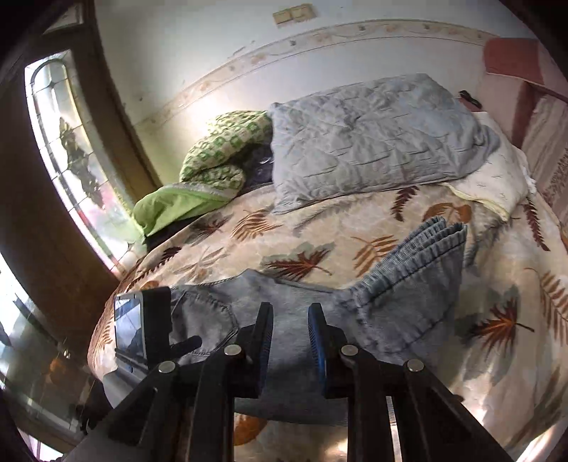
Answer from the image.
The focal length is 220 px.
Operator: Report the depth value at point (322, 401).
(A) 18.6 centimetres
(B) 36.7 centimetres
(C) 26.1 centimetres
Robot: A
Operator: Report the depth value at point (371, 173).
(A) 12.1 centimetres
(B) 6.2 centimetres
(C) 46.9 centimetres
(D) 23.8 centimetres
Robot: C
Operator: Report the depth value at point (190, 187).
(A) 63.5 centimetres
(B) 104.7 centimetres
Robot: A
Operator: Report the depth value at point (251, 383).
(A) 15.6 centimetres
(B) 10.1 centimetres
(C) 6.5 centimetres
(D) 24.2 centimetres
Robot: C
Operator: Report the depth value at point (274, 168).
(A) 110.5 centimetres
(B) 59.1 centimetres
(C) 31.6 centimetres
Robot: B
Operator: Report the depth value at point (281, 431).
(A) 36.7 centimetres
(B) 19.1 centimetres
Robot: B
